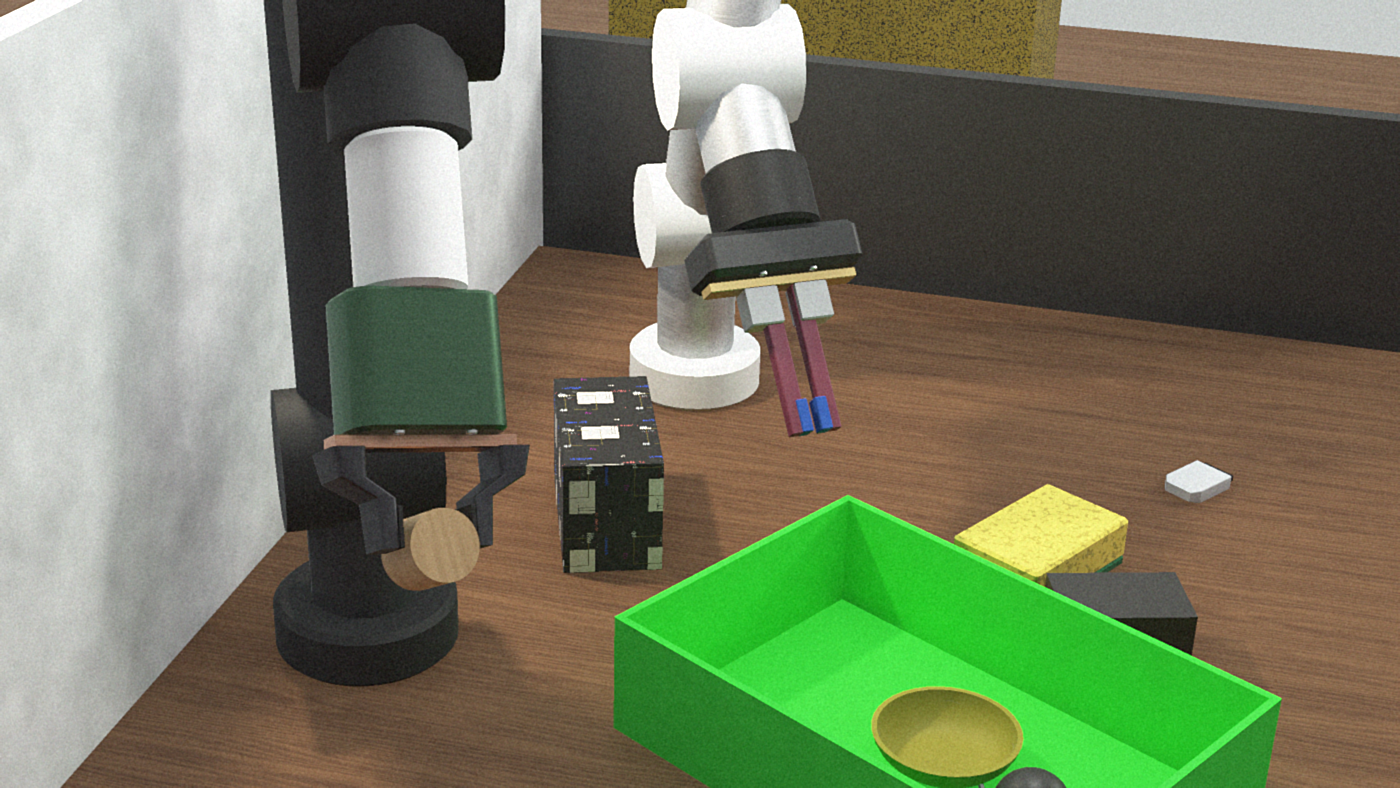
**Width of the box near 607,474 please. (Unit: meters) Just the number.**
0.07

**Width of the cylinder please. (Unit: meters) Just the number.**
0.04

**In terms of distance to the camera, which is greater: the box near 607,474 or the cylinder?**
box

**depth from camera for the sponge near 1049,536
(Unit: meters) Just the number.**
1.29

